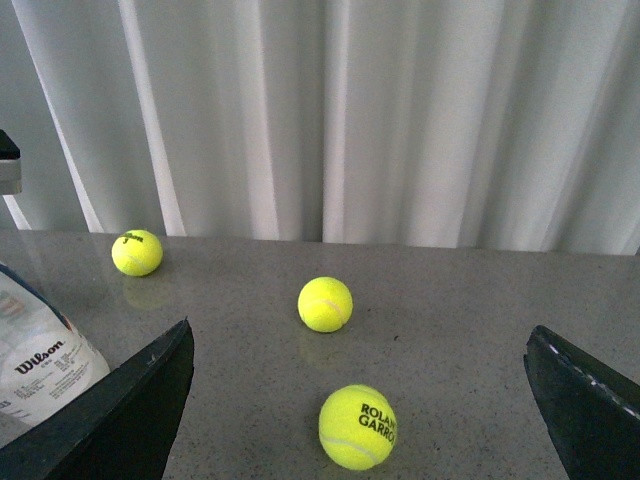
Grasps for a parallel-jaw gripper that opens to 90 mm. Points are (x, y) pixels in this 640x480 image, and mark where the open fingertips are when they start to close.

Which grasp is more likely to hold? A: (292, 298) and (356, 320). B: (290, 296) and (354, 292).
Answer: A

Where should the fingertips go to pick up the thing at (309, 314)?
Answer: [[292, 310], [356, 302]]

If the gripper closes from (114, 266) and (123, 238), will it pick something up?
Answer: No

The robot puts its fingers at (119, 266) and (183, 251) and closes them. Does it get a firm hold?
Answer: No

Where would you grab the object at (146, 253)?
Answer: [[105, 261], [168, 247]]

